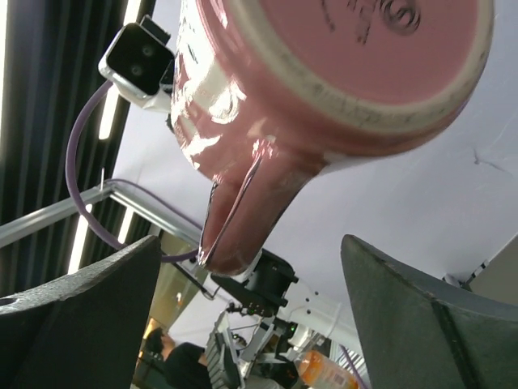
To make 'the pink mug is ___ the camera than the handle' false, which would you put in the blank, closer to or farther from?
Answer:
farther from
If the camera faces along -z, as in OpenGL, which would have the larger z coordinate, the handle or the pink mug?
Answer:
the pink mug
